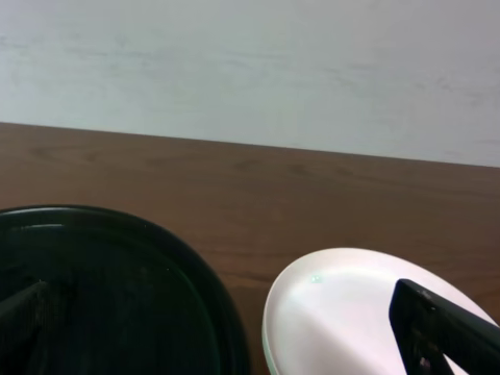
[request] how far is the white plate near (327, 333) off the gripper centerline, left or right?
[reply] Right 9.2 cm.
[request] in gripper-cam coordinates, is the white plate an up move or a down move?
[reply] Down.
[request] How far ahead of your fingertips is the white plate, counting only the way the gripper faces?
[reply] 13.5 cm.
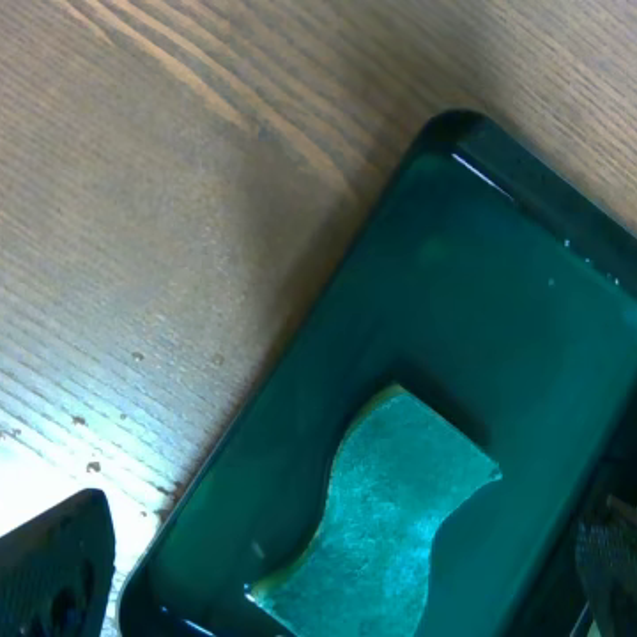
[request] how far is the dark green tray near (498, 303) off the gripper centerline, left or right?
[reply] Right 7.9 cm.
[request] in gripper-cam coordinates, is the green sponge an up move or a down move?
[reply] Down.
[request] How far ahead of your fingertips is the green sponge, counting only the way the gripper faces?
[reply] 10.1 cm.
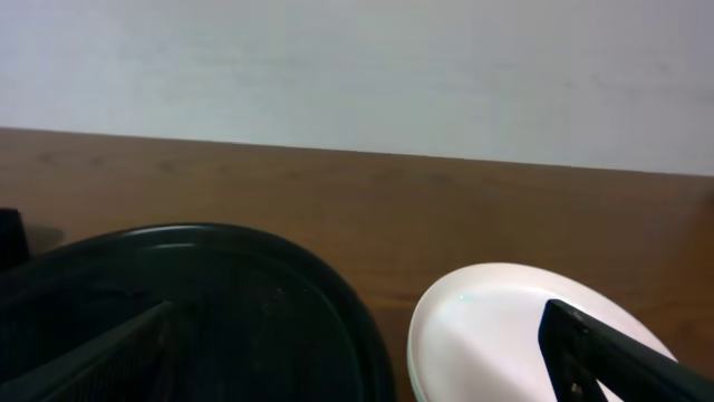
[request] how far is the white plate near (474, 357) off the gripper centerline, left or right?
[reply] Right 9.3 cm.
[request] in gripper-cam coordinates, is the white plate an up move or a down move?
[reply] Down.
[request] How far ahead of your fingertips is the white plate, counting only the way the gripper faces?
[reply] 13.3 cm.
